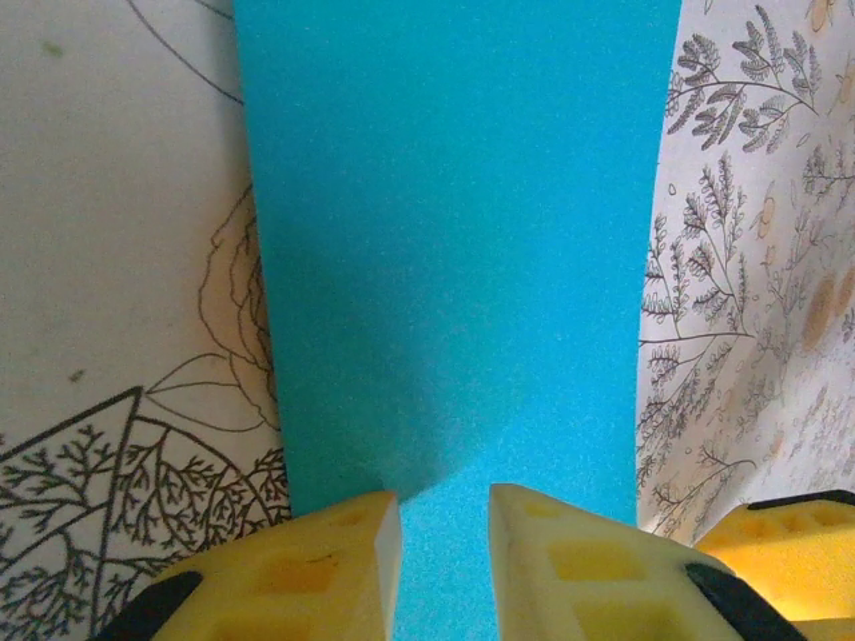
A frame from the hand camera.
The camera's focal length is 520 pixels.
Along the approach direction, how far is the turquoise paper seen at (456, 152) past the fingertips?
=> 1.8cm
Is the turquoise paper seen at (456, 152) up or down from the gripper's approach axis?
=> up
